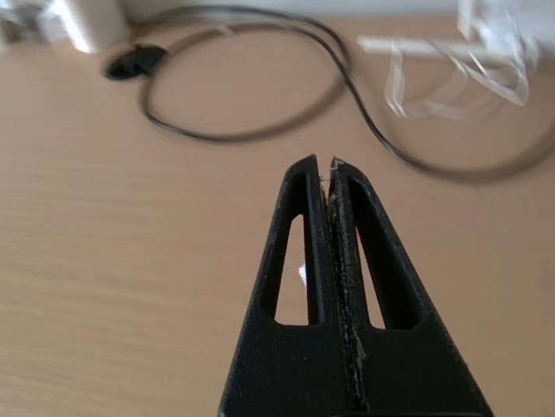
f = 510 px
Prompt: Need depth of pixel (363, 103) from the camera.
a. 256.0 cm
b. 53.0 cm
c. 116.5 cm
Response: b

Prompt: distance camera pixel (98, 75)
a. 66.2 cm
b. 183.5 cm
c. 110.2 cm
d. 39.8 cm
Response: a

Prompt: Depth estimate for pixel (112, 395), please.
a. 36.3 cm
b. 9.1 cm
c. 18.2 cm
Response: a

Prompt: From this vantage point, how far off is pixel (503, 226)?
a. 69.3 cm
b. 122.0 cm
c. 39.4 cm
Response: c

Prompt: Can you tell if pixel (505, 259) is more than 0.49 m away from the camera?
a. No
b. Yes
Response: a

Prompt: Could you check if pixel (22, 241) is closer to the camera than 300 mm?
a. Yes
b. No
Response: b

